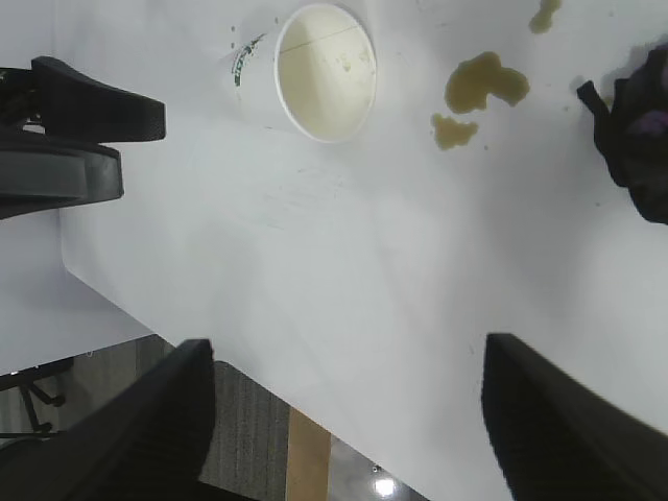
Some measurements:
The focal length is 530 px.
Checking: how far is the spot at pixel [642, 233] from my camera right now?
280 mm.
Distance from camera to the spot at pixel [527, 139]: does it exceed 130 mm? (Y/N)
Y.
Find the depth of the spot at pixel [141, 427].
83 mm.
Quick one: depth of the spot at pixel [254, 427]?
1837 mm.
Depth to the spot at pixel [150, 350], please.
2324 mm.
